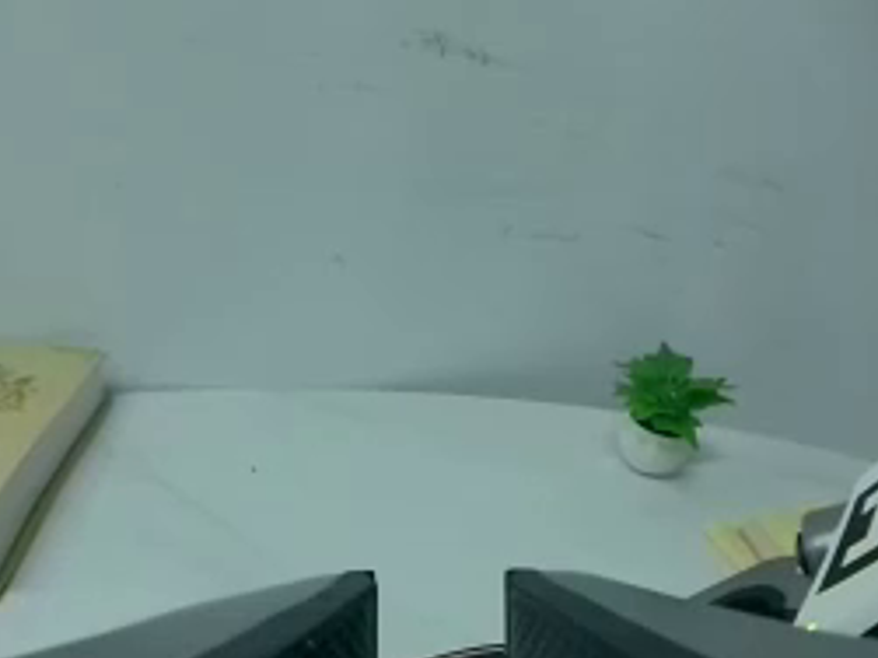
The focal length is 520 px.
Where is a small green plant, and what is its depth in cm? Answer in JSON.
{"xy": [659, 386], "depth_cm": 41.6}
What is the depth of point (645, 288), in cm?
58.5
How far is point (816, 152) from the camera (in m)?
0.63
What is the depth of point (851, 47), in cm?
59.1
